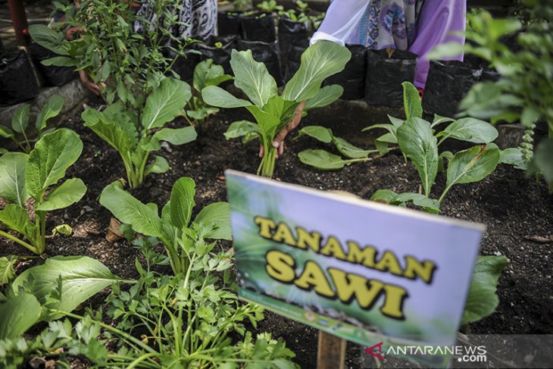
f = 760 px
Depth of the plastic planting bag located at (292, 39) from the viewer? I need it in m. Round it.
About 3.0 m from the camera.
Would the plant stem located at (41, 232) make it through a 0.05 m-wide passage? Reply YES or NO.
YES
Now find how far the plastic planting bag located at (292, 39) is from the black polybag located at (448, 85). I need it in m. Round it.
Straight line: 0.9 m.
